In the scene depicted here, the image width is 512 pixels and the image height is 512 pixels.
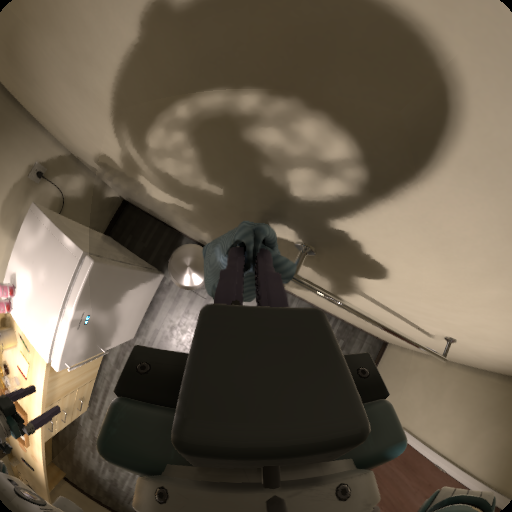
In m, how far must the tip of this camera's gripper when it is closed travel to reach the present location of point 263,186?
0.149

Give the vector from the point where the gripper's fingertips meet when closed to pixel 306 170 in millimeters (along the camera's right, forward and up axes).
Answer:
(57, 34, 89)

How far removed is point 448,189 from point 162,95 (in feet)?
0.948

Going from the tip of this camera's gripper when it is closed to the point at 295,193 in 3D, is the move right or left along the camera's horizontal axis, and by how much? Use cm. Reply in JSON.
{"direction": "right", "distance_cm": 5.5}

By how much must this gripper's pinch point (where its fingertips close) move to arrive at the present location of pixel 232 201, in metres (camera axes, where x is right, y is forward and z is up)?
(-0.039, 0.226, 0.105)

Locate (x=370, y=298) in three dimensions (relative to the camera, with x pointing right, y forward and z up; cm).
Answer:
(31.6, 52.3, -11.7)

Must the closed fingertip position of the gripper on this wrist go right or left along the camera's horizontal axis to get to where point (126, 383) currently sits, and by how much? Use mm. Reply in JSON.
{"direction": "left", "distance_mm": 31}

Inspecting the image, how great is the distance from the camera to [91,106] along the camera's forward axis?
0.237 m

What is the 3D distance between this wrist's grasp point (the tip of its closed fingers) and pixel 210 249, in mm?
118

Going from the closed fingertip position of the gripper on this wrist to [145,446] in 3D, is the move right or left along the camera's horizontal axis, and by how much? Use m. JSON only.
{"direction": "left", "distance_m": 0.019}

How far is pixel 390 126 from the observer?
0.338 feet

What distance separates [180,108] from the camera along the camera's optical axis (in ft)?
0.616

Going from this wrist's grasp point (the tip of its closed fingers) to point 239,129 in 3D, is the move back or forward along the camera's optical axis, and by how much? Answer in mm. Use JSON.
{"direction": "forward", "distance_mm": 20}

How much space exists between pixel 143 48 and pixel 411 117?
225mm

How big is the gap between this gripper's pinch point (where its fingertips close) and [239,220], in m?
0.333

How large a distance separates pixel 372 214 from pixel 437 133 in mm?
128

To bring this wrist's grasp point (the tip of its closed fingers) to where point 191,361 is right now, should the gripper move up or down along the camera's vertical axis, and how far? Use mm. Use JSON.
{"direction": "down", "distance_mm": 18}

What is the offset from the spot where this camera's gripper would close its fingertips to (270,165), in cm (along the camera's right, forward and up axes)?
(2.2, 5.7, 10.3)

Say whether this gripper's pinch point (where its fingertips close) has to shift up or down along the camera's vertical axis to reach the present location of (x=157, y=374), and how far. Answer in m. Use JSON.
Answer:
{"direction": "down", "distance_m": 0.032}

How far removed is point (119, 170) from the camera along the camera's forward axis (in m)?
0.607
